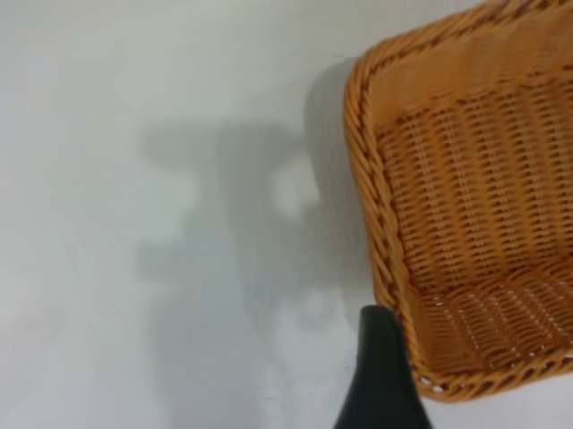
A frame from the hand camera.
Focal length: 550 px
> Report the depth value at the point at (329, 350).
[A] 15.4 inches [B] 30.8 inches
A
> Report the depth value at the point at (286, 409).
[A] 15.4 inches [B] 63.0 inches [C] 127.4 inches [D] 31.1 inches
A
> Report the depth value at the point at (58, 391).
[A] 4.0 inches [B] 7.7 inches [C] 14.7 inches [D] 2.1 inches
C
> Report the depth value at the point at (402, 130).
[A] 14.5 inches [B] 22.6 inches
A
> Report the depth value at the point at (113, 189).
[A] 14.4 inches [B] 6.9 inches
A
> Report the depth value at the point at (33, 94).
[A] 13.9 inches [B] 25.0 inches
A
